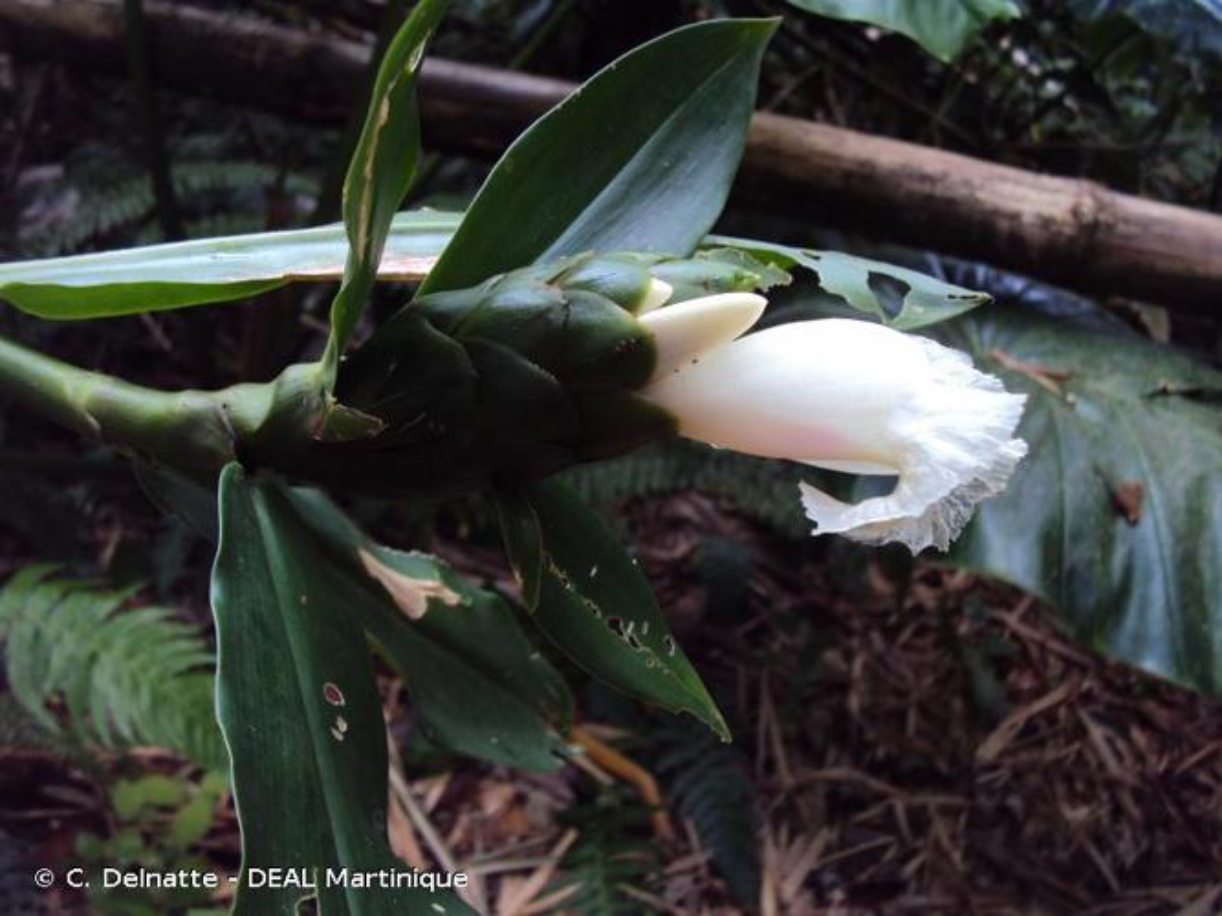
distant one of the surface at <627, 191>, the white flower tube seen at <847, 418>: the surface at <627, 191>
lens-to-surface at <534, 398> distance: 0.252 metres
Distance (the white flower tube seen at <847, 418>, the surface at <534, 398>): 0.051 metres
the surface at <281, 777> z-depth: 0.256 metres
